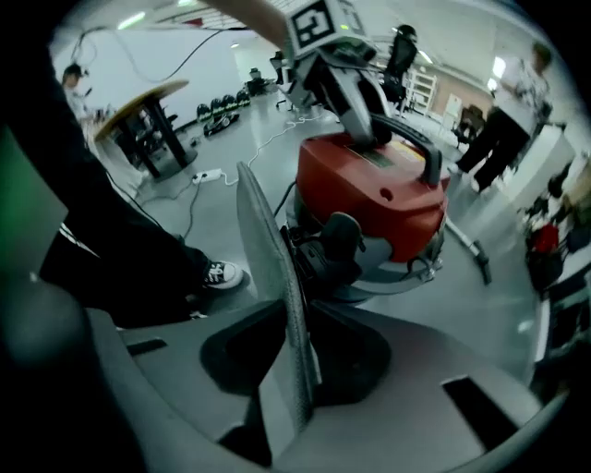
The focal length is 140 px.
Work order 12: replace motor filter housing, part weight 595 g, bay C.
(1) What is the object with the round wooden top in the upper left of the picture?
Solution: A round table
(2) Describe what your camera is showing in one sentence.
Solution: A gripper is close to a red and grey machine with a black handle on the floor of a bright indoor room, with people standing around and a round table in the background.
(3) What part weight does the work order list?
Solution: 595 g
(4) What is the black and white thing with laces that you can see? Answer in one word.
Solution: Shoe
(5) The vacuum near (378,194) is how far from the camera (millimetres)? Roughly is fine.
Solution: 109 mm
